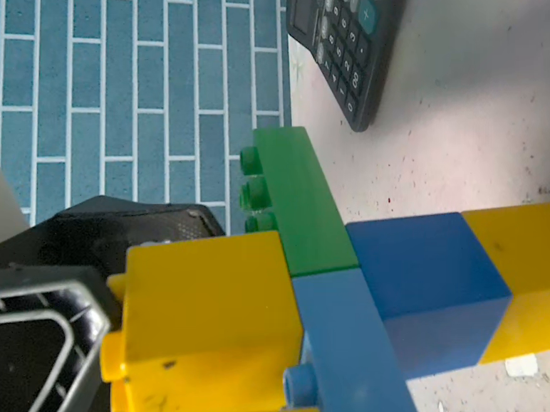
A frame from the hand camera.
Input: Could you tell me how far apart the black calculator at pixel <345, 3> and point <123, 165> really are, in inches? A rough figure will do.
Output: 18 in
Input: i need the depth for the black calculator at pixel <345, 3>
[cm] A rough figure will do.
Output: 32 cm
